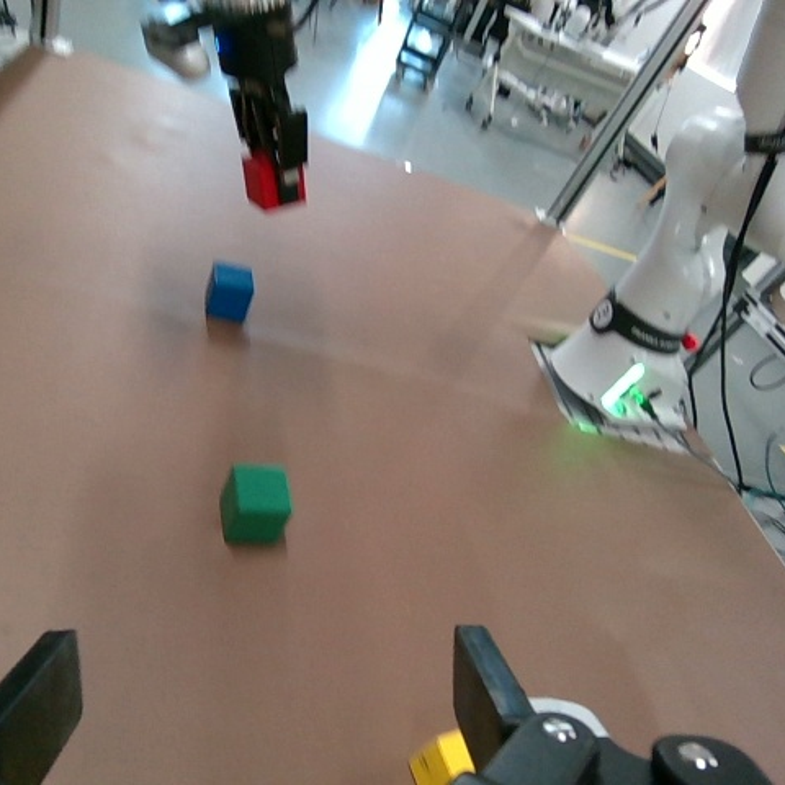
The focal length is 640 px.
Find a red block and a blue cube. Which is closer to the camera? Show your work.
Red block: at (270, 175), depth ≈ 65.0 cm
Blue cube: at (231, 293), depth ≈ 77.6 cm
Compare the depths: 65.0 < 77.6
Closer: red block
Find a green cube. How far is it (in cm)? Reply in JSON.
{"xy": [255, 504], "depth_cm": 54.5}
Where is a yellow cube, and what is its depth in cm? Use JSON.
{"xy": [440, 759], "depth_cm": 43.9}
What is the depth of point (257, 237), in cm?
98.2
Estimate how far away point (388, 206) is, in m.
1.253
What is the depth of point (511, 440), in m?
0.821
